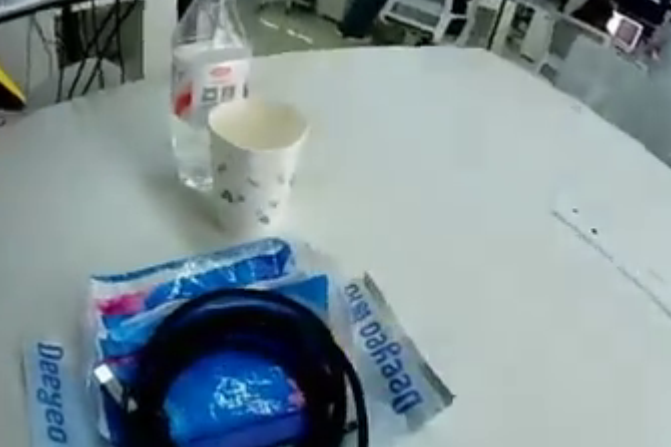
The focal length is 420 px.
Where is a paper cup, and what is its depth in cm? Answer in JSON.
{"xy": [259, 137], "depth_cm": 28.2}
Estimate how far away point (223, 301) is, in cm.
21.4
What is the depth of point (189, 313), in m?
0.206
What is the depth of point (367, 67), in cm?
60.5
